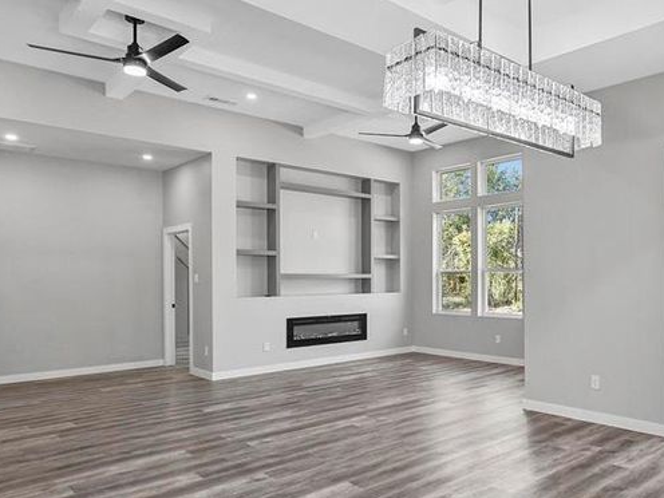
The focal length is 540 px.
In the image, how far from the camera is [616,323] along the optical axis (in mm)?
4266

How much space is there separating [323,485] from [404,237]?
20.8ft

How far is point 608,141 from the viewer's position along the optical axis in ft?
14.5

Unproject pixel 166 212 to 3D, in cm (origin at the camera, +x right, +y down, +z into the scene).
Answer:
(-239, -54, 892)

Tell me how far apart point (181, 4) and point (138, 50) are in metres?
0.50

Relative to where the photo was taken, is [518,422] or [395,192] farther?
[395,192]

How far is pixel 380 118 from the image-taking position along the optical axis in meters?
7.12

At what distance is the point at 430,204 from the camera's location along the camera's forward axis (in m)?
9.11

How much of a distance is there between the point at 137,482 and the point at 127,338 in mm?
5171

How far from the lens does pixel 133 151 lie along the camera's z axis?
7.74 meters

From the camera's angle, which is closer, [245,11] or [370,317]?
[245,11]

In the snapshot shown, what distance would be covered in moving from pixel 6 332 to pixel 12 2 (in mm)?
4503

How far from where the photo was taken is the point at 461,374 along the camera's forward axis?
7.00 metres

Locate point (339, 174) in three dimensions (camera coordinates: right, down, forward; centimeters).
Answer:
(19, -116, 879)

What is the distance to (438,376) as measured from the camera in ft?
22.6

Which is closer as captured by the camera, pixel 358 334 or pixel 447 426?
pixel 447 426

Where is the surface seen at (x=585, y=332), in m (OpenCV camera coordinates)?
(2.28, 0.75, 4.51)

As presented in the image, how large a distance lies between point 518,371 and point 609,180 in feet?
11.3

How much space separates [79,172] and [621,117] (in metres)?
7.15

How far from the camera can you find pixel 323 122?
7736 mm

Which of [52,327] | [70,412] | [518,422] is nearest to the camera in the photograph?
[518,422]

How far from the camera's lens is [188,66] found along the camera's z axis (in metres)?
5.60

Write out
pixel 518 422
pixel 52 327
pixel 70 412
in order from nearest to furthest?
pixel 518 422 < pixel 70 412 < pixel 52 327
